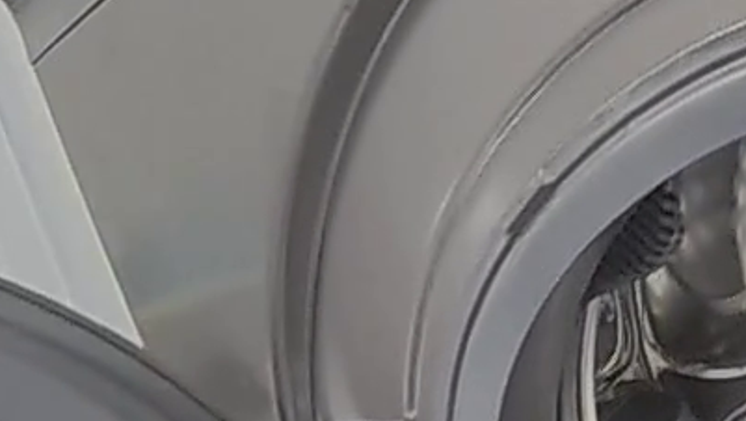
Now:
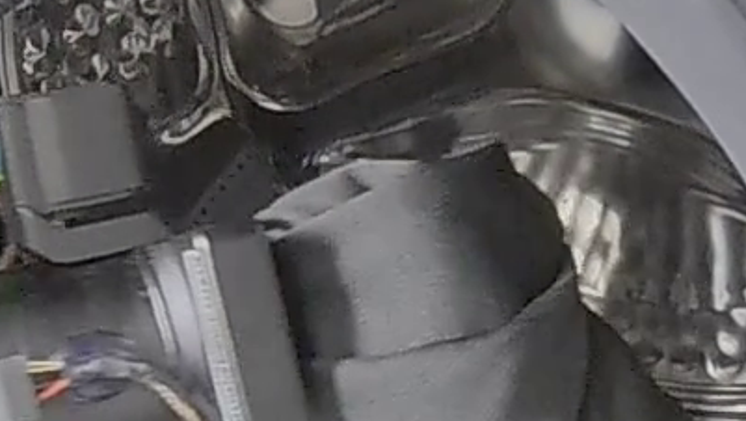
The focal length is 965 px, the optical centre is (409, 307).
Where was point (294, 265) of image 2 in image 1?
moved
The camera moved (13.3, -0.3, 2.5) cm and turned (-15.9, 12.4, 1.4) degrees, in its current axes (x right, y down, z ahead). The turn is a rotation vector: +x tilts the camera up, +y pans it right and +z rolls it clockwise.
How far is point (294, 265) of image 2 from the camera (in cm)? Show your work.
Match in image 1: it moved, so can't triangulate
Estimated depth ≈ 22.5 cm
